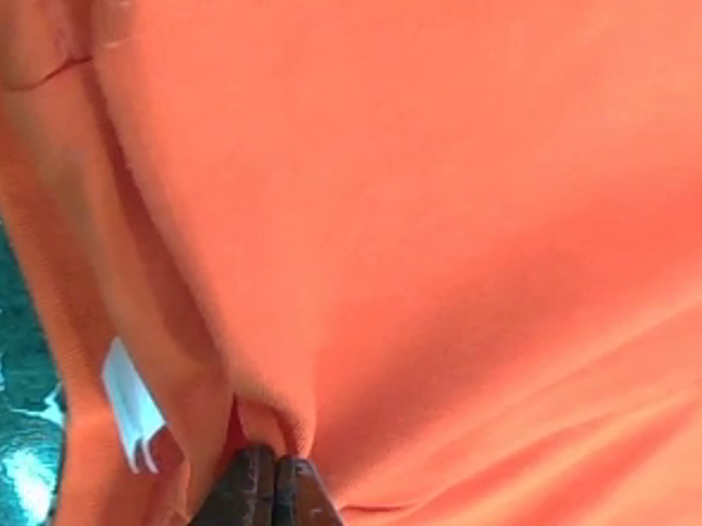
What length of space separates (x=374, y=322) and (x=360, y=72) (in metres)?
0.049

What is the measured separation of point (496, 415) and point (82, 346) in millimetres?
88

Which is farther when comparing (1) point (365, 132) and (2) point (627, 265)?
(2) point (627, 265)

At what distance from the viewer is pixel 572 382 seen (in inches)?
8.12

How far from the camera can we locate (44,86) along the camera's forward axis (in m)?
0.136

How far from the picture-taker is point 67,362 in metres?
0.174

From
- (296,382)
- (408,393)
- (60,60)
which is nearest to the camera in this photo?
(60,60)

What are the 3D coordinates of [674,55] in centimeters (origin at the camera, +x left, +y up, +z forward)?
(-5.9, 3.7, 17.7)

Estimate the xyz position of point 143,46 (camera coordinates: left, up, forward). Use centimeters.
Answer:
(3.0, 3.1, 13.5)

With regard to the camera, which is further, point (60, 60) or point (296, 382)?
point (296, 382)

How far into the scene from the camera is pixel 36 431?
18.2 cm

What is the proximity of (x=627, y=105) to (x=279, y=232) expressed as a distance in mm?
70

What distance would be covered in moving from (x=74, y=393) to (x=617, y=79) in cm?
11.8

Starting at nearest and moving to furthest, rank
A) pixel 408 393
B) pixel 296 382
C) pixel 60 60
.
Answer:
pixel 60 60 → pixel 296 382 → pixel 408 393

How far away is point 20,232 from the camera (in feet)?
0.514

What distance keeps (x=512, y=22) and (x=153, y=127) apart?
6.4cm

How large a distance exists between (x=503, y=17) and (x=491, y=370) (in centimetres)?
6.8

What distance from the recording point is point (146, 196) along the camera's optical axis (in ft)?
0.464

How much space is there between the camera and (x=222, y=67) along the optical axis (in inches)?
5.69

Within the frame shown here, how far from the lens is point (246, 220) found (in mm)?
154

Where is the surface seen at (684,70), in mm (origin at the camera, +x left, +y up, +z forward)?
(-61, 35, 179)

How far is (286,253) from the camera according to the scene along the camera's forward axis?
16.2 cm
